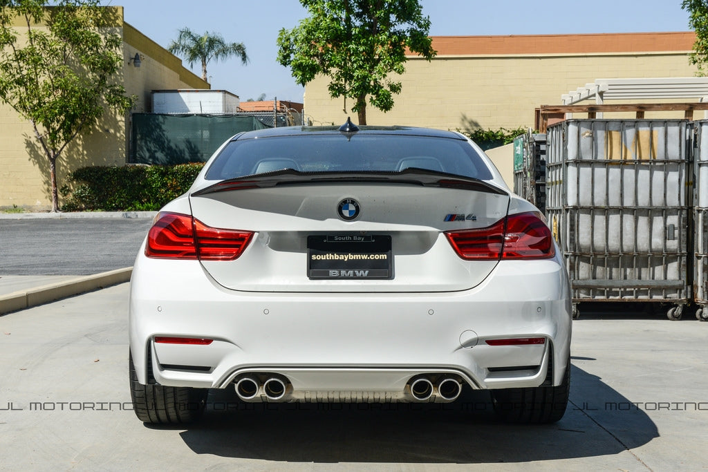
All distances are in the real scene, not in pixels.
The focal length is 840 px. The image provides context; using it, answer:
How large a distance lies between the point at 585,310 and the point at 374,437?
6059mm

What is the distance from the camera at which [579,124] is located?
880 centimetres

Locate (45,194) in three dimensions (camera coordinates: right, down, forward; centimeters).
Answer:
(-1080, -145, 2945)

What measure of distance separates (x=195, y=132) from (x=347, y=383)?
2748 cm

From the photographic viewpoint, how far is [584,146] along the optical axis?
8.83 m

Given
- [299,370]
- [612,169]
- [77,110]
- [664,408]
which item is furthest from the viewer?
[77,110]

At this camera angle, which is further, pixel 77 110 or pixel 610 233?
pixel 77 110

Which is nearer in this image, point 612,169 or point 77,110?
point 612,169

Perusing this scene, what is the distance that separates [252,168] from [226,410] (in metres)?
1.42

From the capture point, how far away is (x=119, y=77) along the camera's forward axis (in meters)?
29.7

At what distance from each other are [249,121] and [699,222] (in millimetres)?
23018

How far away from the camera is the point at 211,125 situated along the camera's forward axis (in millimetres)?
30219

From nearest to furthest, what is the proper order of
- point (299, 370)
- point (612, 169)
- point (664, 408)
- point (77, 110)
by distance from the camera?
point (299, 370) → point (664, 408) → point (612, 169) → point (77, 110)

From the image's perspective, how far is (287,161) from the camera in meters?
4.71

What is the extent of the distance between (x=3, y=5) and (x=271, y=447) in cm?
2824

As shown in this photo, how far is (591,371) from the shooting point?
19.7 feet

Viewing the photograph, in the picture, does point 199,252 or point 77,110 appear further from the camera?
point 77,110

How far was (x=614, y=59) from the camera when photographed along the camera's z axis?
3178 centimetres

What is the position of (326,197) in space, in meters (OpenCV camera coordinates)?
(-0.12, -0.17, 3.66)

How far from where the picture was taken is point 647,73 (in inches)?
1251

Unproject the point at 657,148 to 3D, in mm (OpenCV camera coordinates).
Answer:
(3145, -904, 8734)

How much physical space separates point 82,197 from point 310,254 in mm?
26751

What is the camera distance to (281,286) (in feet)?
11.8
